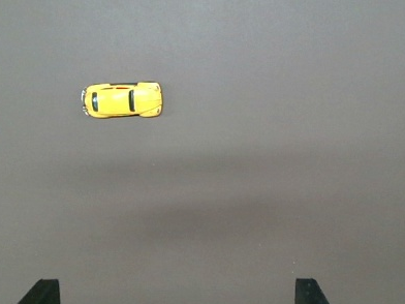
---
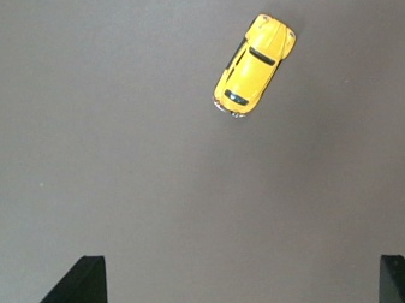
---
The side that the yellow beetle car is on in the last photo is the right.
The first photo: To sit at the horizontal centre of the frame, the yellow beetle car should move right.
